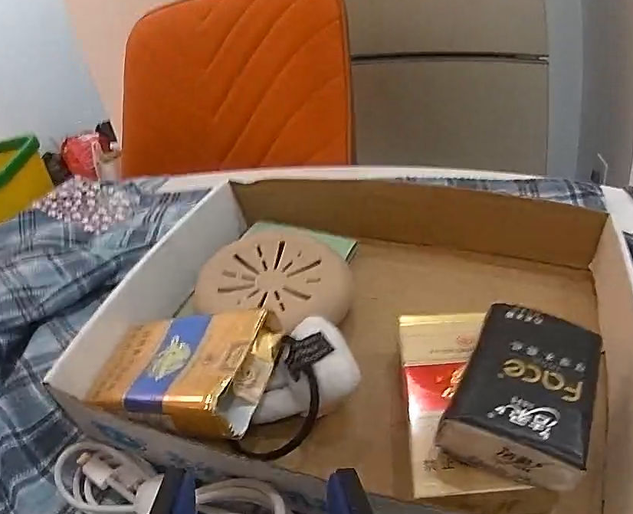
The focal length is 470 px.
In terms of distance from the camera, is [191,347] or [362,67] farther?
[362,67]

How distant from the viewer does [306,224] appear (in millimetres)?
303

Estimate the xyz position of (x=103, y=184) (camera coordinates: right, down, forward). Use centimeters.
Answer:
(-20.2, -7.8, 42.2)

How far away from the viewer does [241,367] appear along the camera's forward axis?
0.169 m

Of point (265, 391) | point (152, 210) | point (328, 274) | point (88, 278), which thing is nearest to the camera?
point (265, 391)

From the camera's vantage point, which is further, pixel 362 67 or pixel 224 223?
pixel 362 67

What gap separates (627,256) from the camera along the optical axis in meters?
0.191

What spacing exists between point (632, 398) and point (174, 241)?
0.242 m

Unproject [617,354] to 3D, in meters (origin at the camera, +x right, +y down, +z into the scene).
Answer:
(0.136, 0.035, 0.177)

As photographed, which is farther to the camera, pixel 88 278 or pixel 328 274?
pixel 88 278

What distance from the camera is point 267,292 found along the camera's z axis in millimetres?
235

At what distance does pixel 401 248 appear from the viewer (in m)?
0.281

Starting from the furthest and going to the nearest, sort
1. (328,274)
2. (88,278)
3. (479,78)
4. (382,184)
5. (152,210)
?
(479,78) > (152,210) > (88,278) > (382,184) > (328,274)

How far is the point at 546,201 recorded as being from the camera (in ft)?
0.779

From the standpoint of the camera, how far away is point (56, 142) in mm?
2832

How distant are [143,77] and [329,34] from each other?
0.278 meters

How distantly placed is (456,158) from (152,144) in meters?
0.668

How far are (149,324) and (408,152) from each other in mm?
900

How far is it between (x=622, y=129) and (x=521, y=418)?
1.203 metres

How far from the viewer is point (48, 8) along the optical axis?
2537 mm

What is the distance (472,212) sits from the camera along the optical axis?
0.258 m

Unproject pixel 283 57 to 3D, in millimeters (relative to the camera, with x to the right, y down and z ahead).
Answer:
(-27, -196, 430)

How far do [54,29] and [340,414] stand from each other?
3.446 metres
